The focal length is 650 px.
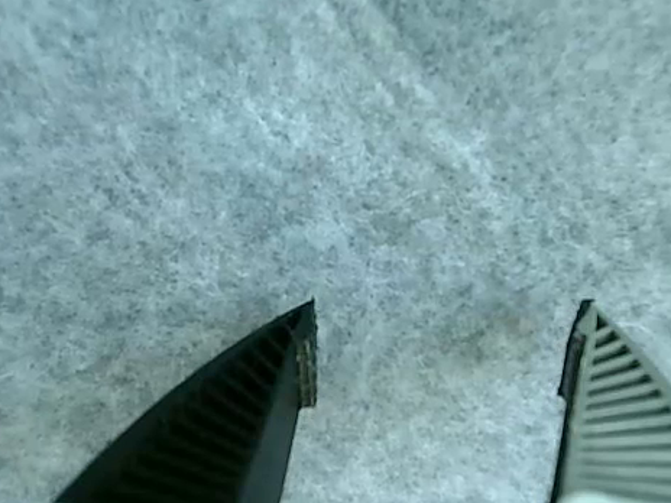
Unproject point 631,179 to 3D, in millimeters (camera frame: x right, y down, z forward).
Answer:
(54, -13, 117)

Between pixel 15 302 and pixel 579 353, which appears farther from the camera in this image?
pixel 15 302

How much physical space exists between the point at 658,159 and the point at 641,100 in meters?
0.012

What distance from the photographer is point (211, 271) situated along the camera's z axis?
0.422 ft

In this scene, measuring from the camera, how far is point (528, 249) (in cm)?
12.4

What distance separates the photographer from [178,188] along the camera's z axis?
12.1 cm

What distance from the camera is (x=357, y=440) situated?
0.482 feet

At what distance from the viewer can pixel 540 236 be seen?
0.404 ft

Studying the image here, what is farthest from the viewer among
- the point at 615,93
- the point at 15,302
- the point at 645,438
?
the point at 15,302

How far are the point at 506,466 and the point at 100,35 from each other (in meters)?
0.122

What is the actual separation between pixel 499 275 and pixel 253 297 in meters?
0.049

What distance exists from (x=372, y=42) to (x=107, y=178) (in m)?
0.054

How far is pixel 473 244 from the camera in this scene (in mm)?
124

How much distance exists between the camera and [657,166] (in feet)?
0.381

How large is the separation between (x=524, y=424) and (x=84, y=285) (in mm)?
97

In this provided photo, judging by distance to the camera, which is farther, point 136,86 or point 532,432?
point 532,432

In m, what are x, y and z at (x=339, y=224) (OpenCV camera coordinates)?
(0.001, -0.005, 0.123)

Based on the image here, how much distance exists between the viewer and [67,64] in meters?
0.111

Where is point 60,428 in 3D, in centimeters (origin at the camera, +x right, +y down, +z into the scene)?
(-6.1, 3.9, 14.8)

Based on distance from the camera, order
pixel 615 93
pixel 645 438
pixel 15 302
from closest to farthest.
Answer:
pixel 645 438 → pixel 615 93 → pixel 15 302

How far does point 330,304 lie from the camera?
0.131 m

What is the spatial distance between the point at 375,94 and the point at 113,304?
0.067m
